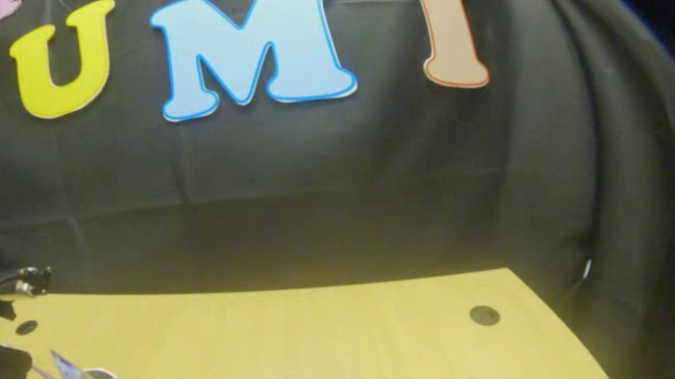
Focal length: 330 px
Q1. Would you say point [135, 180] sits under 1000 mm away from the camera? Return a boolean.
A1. true

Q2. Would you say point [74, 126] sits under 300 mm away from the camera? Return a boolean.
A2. false

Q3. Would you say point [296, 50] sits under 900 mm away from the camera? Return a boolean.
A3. true

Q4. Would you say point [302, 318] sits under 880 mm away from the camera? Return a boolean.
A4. true

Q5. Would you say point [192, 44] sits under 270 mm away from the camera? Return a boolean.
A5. false

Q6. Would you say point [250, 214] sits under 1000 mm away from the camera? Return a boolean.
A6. true

